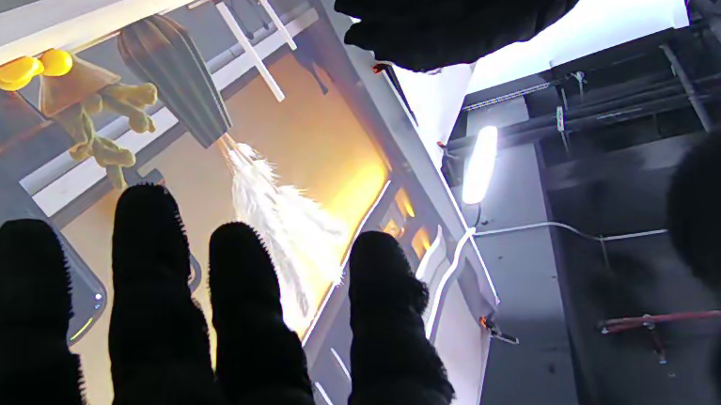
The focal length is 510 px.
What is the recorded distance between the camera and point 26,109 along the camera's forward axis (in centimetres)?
47.4

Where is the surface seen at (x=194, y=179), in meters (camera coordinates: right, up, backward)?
(-0.219, 0.030, -0.648)

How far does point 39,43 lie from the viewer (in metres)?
0.51

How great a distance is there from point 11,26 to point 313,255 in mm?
534

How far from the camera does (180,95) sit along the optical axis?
669 mm

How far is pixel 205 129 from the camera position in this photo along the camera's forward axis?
2.284 feet

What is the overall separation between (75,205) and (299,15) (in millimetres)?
716

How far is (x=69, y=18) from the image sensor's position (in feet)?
1.84

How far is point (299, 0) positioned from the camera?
108.9 centimetres

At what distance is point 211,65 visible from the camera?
2.476 ft

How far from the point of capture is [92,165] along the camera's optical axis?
520mm

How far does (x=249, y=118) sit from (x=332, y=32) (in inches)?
18.81

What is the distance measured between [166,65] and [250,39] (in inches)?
9.67

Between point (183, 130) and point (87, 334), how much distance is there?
0.30 m

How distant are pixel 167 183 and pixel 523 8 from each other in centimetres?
45.1

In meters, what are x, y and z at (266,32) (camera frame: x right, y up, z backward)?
(-0.175, 0.315, -0.928)

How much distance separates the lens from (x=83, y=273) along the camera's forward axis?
0.48m

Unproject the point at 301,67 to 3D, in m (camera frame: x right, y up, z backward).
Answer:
(-0.119, 0.267, -1.002)
